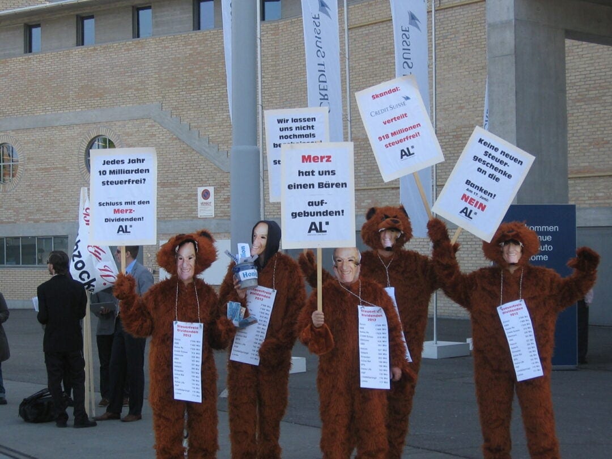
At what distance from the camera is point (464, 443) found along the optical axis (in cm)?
704

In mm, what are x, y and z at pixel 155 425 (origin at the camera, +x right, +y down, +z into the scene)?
(-1062, 1382, 5625)

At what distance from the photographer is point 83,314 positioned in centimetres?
809

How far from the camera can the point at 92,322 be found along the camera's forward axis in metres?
17.9

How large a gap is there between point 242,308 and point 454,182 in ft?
6.17

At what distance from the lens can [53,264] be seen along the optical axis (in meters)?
8.05

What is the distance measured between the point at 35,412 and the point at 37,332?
36.8 feet

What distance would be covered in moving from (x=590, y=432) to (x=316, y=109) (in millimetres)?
3909

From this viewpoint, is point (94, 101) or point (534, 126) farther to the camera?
point (94, 101)

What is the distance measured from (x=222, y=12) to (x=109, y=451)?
348 inches

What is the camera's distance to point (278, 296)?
5.89m

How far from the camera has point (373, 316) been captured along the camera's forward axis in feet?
17.7

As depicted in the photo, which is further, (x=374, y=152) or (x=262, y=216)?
(x=262, y=216)

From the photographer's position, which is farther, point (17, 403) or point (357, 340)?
point (17, 403)

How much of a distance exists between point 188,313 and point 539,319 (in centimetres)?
247

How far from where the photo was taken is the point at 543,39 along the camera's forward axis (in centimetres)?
1139

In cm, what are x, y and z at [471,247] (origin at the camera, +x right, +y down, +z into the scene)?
(404, 45, 1947)

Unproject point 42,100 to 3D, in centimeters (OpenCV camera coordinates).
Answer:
(-876, -429, 2653)

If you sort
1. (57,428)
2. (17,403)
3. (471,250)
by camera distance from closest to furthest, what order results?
(57,428) → (17,403) → (471,250)

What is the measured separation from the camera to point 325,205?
5535mm

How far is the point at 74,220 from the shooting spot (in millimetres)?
25875

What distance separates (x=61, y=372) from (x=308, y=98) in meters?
6.61

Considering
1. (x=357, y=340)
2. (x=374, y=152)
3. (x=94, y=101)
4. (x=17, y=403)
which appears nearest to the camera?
(x=357, y=340)
